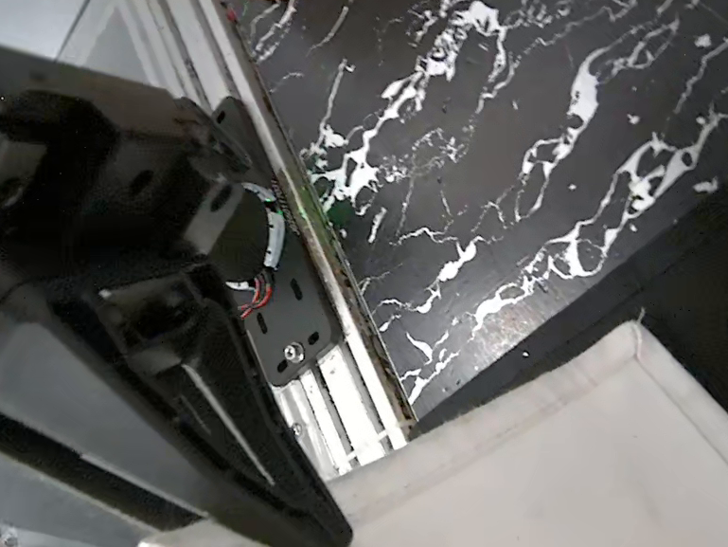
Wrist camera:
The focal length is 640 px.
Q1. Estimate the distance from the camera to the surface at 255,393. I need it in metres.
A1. 0.148 m.

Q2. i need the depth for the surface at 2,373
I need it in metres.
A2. 0.110 m.

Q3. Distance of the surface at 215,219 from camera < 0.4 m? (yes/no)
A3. Yes.

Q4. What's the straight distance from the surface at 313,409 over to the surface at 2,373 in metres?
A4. 0.335 m.

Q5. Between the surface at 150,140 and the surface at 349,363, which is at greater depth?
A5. The surface at 349,363.

